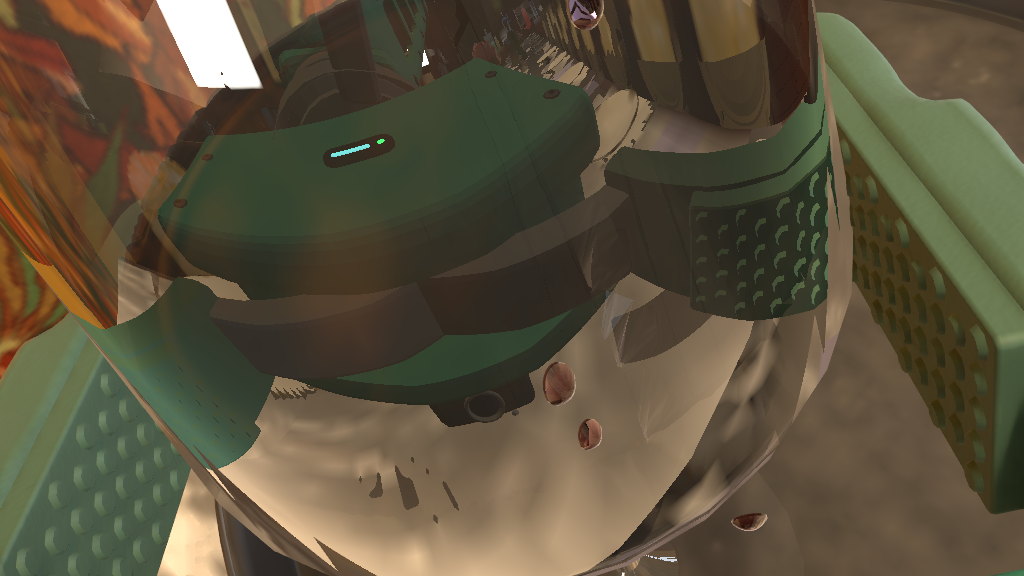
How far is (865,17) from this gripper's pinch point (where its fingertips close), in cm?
27.3

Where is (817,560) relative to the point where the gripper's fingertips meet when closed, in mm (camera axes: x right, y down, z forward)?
(87, 93, 110)

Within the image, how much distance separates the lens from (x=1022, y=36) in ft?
1.112

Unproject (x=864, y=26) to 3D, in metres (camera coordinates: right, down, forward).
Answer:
(0.135, -0.100, 0.360)

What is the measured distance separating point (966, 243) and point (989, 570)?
195 mm

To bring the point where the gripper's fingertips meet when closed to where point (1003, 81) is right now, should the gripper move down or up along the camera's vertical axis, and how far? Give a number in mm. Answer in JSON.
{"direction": "up", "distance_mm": 53}

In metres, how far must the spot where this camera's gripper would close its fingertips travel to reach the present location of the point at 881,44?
0.263

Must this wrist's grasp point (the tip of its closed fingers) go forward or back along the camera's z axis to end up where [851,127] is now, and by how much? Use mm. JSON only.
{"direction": "back", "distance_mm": 40}

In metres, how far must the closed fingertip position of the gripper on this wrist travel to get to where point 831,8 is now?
0.275

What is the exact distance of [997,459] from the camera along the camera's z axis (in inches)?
3.24

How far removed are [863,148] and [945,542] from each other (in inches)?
7.35

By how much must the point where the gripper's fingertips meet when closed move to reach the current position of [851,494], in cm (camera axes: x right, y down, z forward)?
(9.9, 7.7, 11.8)

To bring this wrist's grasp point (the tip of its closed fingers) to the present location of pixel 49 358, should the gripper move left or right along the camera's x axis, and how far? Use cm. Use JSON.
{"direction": "left", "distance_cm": 5.0}

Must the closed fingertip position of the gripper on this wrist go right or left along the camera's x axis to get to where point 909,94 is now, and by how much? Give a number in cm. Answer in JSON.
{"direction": "right", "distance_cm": 4.9}

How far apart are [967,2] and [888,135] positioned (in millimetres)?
299

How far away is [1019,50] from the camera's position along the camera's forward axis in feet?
1.101

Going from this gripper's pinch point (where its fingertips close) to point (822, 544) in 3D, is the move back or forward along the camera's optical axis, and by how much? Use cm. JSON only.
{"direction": "forward", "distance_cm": 11.2}

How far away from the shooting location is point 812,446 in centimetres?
27.3

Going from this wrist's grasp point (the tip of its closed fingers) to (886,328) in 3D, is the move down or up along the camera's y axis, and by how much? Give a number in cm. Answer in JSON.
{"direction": "down", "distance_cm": 2.3}

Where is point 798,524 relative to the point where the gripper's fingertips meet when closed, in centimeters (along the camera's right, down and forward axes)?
(8.4, 8.5, 11.7)
